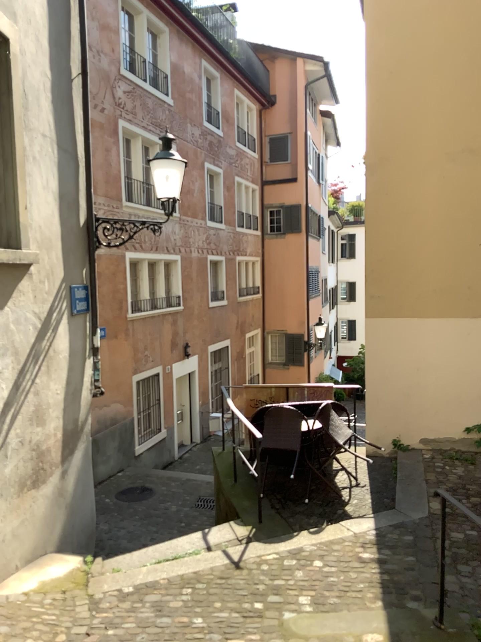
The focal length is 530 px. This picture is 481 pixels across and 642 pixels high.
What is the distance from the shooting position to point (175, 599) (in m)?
3.55

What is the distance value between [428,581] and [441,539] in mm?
779

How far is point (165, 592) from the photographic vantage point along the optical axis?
3.74 metres

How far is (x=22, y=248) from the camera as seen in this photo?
4297 mm

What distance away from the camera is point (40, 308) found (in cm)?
468

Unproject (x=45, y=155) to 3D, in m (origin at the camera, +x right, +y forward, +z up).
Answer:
(-1.78, 4.76, 1.48)

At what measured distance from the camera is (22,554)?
4.36 metres

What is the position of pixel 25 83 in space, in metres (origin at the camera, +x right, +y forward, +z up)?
(-1.76, 4.28, 1.92)

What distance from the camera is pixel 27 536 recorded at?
176 inches

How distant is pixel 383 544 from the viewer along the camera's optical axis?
14.6 ft

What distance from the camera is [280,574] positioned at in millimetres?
4059

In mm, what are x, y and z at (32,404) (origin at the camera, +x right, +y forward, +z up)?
(-1799, 4535, -728)

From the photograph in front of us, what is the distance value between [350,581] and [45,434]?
2973mm

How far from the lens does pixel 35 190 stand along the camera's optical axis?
4508 mm
